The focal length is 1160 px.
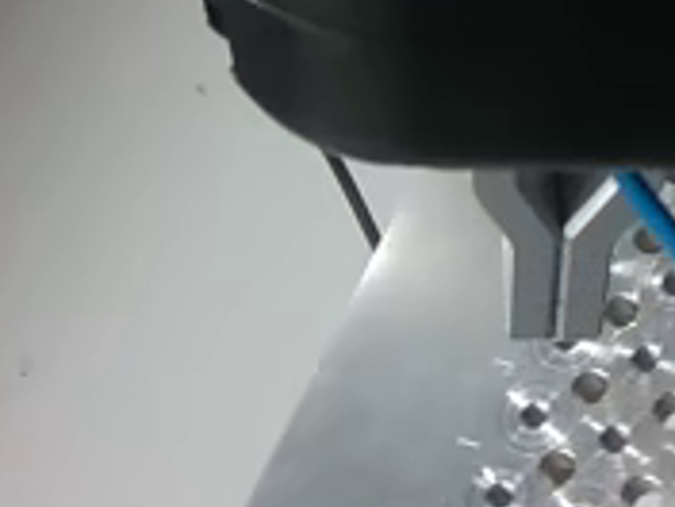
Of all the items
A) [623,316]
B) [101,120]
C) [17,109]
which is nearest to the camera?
[623,316]

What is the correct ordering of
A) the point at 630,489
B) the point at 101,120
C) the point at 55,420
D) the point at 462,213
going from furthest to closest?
the point at 101,120 > the point at 55,420 > the point at 462,213 > the point at 630,489

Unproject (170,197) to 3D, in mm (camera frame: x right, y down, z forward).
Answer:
(-197, -66, 1422)

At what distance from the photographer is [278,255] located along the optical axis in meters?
1.295

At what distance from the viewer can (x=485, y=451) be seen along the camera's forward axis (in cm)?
26.1

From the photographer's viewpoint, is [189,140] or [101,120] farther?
[101,120]

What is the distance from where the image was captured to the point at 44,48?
1720mm

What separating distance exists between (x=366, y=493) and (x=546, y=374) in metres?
0.050

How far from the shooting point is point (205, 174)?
141.5 centimetres

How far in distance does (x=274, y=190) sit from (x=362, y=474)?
108.6cm

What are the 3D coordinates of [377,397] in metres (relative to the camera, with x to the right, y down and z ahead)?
(0.010, 0.035, 0.282)

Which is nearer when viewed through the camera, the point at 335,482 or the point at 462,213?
the point at 335,482

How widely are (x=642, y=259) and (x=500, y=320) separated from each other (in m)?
0.037

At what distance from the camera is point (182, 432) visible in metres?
1.231

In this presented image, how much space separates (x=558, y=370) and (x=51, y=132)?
1416 millimetres

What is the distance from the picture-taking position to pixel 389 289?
0.298m

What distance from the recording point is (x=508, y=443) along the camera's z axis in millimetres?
259

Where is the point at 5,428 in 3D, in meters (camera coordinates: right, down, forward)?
(-0.366, 0.195, 1.353)

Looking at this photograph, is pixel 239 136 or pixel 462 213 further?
pixel 239 136

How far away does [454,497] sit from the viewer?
25.9 cm

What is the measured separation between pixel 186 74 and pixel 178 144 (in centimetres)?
11.9

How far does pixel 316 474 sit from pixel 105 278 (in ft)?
3.787

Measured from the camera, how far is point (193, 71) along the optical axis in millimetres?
1532
